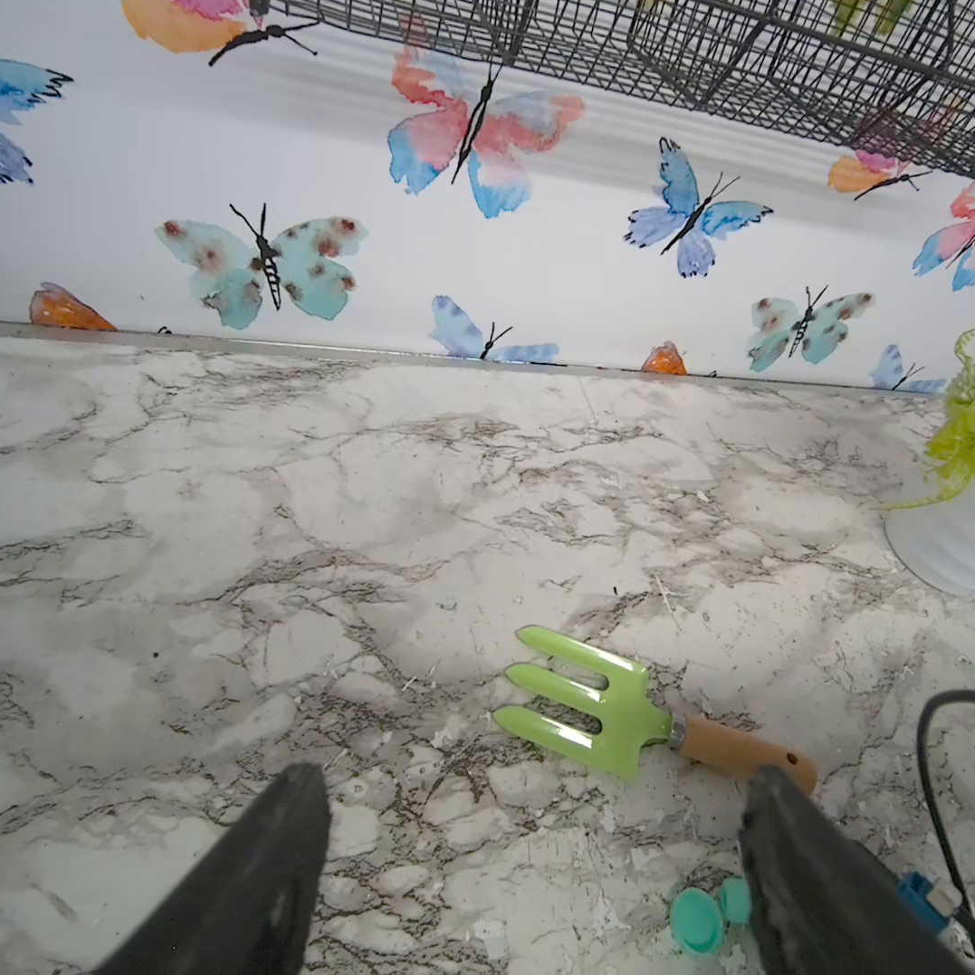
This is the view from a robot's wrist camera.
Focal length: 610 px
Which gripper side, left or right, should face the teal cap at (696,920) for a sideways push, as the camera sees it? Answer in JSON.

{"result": "right"}

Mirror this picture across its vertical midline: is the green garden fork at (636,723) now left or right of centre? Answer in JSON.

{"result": "left"}

